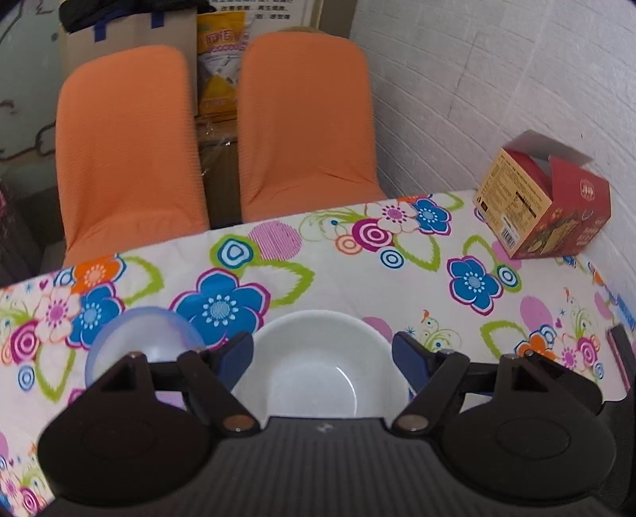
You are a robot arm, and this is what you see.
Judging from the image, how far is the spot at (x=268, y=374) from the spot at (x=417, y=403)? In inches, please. roughly 6.9 inches
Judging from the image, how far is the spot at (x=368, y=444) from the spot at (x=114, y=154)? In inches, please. roughly 27.9 inches
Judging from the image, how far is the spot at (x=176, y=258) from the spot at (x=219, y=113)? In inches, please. roughly 31.0 inches
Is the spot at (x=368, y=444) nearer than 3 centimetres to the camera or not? no
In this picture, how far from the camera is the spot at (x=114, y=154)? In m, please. roughly 0.492 metres
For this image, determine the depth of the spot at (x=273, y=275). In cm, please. roughly 28.4 centimetres
